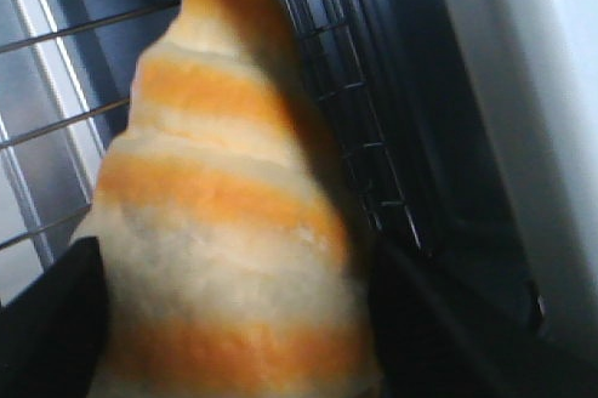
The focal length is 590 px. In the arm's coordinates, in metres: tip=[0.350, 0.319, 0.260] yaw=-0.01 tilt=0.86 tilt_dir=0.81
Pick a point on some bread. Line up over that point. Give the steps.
Bread: pixel (218, 203)
Spot straight below the gripper: (249, 278)
Error right in the picture ≈ -0.015 m
Error up in the picture ≈ 0.014 m
Picture right, in the arm's axes = (cos(yaw), sin(yaw)) = (cos(-0.01), sin(-0.01)) = (1.000, -0.010)
Picture up, in the arm's axes = (-sin(yaw), cos(yaw)) = (0.010, 1.000)
Move = error right × picture right + error up × picture up = -0.015 × (1.000, -0.010) + 0.014 × (0.010, 1.000) = (-0.015, 0.014) m
Target = tip + move = (0.350, 0.319) + (-0.015, 0.014) = (0.335, 0.333) m
Length of the move = √((-0.015)² + 0.014²) = 0.021 m
Lined up before the move (within 0.02 m)? 0.021 ≥ 0.02, so no
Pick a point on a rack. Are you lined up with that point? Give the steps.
Rack: pixel (12, 45)
Spot straight below the gripper: (249, 278)
Error right in the picture ≈ -0.019 m
Error up in the picture ≈ 0.076 m
Picture right, in the arm's axes = (cos(yaw), sin(yaw)) = (cos(-0.01), sin(-0.01)) = (1.000, -0.010)
Picture up, in the arm's axes = (-sin(yaw), cos(yaw)) = (0.010, 1.000)
Move = error right × picture right + error up × picture up = -0.019 × (1.000, -0.010) + 0.076 × (0.010, 1.000) = (-0.018, 0.076) m
Target = tip + move = (0.350, 0.319) + (-0.018, 0.076) = (0.332, 0.395) m
Length of the move = √((-0.018)² + 0.076²) = 0.078 m
Lined up (within 0.02 m)? 0.078 ≥ 0.02, so no
